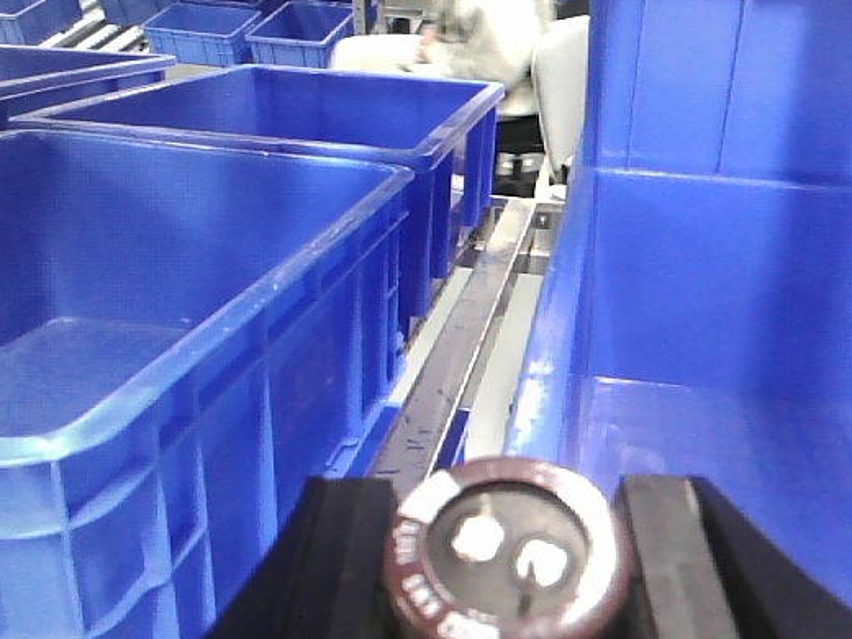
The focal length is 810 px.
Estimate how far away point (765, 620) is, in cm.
8.0
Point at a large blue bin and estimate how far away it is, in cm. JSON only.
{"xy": [397, 120], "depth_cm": 98.1}
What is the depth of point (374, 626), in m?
0.08
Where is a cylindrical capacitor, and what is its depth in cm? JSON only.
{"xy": [507, 556], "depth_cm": 9.2}
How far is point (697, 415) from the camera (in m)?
0.57
